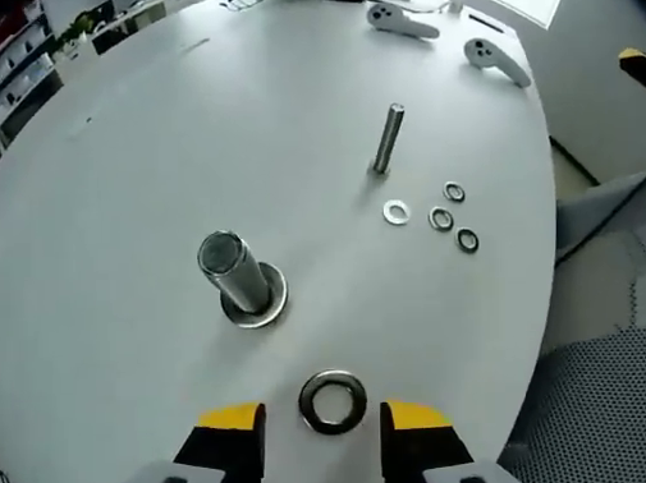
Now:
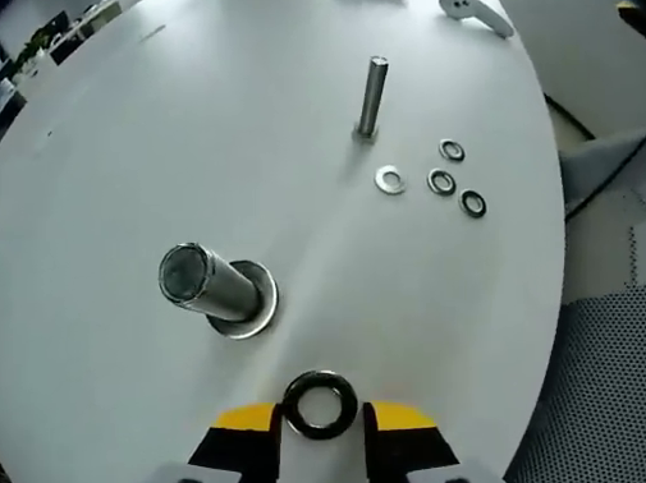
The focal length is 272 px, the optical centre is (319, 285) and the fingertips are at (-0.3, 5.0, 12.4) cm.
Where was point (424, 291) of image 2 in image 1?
[417, 312]
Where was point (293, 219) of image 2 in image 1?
[308, 235]
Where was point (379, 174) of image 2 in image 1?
[386, 206]
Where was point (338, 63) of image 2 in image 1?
[364, 98]
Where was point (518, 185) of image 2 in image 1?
[513, 228]
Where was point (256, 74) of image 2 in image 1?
[290, 101]
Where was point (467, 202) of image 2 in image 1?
[462, 239]
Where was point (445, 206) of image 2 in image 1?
[443, 240]
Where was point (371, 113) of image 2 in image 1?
[386, 153]
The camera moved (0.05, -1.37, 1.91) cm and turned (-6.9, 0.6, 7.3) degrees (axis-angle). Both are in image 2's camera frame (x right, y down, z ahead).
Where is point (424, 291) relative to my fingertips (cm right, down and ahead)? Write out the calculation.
Same point in image 1: (417, 312)
Lens distortion: small
With the camera's turn undone = (417, 312) rotated by (6.9, -0.6, -7.3) degrees = (414, 267)
Disparity in y = 267 - 291 = -24 px
Pixels from centre = 267 - 285 = -18 px
Depth = (focal length * move down - pixels from centre * move ahead) / disparity = (272 * (-1.37) - (-18) * 1.91) / (-24) = (-372.64 - (-34.38)) / (-24) = -338.26 / (-24) = 14.1 cm
Right of the camera ~ 5.7 cm
Down from the camera ~ 0.4 cm
From the fingertips = (right, down, depth) - fingertips = (5.7, 0.4, 14.1) - (-0.3, 5.0, 12.4) = (6.0, -4.6, 1.7) cm
Is that point where the fingertips would close? no
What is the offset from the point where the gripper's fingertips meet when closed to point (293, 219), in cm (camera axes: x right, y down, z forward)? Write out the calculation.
Same point in image 1: (308, 235)
Lens distortion: too large to triangulate
Depth by eye ~ 14.4 cm
Right of the camera = (x - centre x) * depth / focal length = (293 - 319) * 14.4 / 272 = -1.4 cm
Down from the camera = (y - centre y) * depth / focal length = (219 - 285) * 14.4 / 272 = -3.5 cm
From the fingertips = (right, down, depth) - fingertips = (-1.4, -3.5, 14.4) - (-0.3, 5.0, 12.4) = (-1.1, -8.5, 2.0) cm
Is that point where the fingertips would close? no
